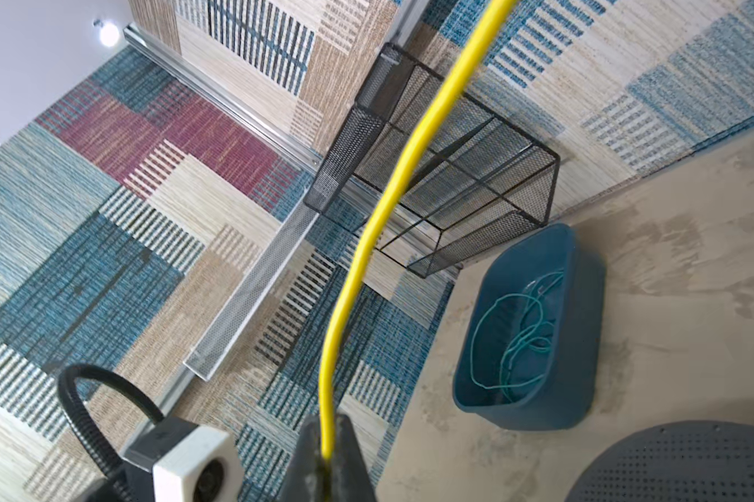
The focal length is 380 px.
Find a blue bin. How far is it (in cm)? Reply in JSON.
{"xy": [552, 404], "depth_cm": 37.3}
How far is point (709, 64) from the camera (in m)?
0.411
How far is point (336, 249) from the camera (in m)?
0.875
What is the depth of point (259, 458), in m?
0.696
